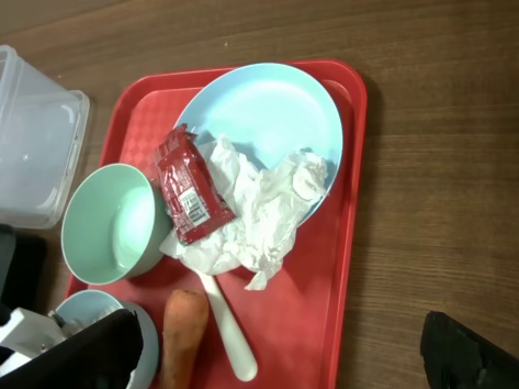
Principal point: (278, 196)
Give the coordinates of the red wrapper relative to where the fingertips meet when the gripper is closed, in millimetres, camera axes x right, y down, z forward.
[-69, -23, 222]
